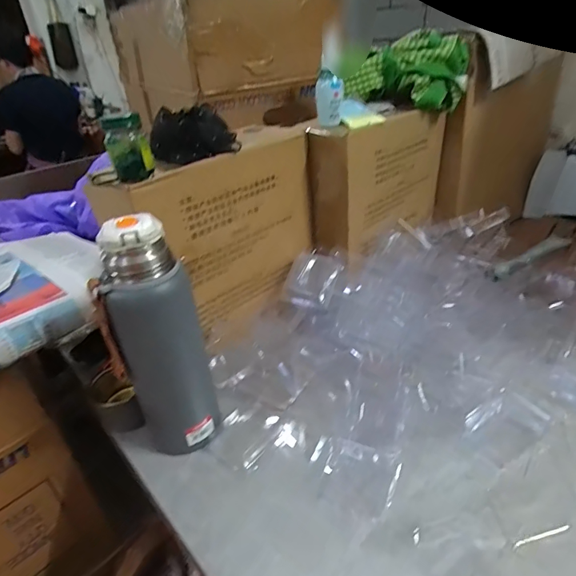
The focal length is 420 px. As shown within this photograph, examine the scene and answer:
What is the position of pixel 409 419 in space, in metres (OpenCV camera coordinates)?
(0.138, 0.149, 0.474)

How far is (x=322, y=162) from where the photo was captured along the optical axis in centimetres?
61.8

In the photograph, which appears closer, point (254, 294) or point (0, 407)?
point (0, 407)

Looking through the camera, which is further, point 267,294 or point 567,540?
point 267,294

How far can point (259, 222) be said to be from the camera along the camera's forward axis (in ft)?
1.97

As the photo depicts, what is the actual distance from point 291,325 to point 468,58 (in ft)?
1.69

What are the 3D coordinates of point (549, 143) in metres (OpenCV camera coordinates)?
(0.606, -0.336, 0.969)

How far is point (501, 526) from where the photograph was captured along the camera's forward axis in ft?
1.24

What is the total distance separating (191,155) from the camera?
0.51m

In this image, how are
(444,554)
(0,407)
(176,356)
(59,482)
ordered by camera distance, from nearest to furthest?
(444,554) < (176,356) < (0,407) < (59,482)

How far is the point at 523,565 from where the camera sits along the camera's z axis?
0.35m

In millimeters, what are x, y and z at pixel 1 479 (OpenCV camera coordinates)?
(-363, 242, 529)

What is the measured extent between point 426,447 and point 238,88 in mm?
666

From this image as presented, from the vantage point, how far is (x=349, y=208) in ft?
2.06

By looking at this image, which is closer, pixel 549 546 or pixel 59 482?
pixel 549 546

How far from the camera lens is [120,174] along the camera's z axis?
1.519 ft

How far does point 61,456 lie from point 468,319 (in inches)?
23.13

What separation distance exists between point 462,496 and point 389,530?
0.267 feet

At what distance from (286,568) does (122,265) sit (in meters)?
0.30

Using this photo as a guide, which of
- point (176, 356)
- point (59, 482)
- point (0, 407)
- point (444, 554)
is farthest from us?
point (59, 482)

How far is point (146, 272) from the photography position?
37.0 cm

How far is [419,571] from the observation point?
1.149 feet

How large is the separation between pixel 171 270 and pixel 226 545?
257mm
